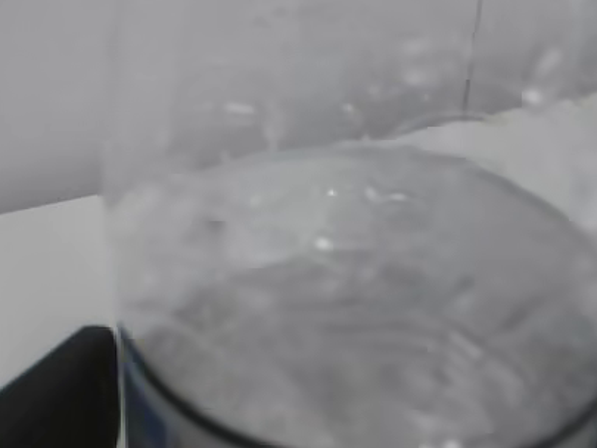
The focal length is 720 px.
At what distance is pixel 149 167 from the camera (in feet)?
1.247

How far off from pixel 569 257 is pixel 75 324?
0.204 metres

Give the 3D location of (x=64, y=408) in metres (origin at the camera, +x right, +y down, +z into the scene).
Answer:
(-0.031, 0.024, 0.099)

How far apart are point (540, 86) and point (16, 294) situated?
420mm

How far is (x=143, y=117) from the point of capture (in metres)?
0.385

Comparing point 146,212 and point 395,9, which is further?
point 395,9

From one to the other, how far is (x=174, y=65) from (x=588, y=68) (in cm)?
35.9

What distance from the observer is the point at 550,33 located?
20.84 inches

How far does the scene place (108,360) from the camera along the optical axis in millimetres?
114

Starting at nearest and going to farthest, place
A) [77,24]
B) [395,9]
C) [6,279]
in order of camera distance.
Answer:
1. [6,279]
2. [77,24]
3. [395,9]

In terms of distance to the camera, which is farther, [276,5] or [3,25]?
[276,5]

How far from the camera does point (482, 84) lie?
0.513 m

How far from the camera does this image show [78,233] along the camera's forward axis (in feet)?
1.033

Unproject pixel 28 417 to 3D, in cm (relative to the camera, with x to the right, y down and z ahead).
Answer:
(-3.2, 2.3, 9.2)

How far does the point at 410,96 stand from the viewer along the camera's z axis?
48.2 cm

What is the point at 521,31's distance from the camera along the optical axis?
0.511 m

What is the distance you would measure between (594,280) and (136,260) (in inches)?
7.49

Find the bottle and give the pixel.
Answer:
[379, 286]
